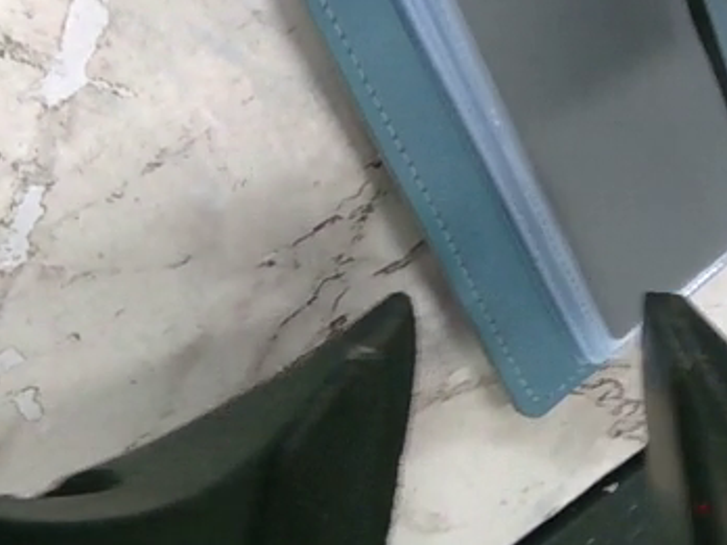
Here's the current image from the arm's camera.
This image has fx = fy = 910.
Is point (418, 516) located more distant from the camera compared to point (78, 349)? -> yep
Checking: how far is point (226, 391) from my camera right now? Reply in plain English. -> The z-distance from the camera to point (226, 391) is 178 mm.
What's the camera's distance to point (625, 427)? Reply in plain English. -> Measured from the camera, point (625, 427) is 216 mm away.
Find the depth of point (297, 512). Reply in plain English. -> Relative to the camera, point (297, 512) sits at a depth of 92 mm.
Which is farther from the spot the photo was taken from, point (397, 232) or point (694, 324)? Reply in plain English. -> Comparing how far point (397, 232) and point (694, 324) are from the camera, the farther is point (397, 232).
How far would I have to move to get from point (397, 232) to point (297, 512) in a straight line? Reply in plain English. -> The direct distance between point (397, 232) and point (297, 512) works out to 95 mm.
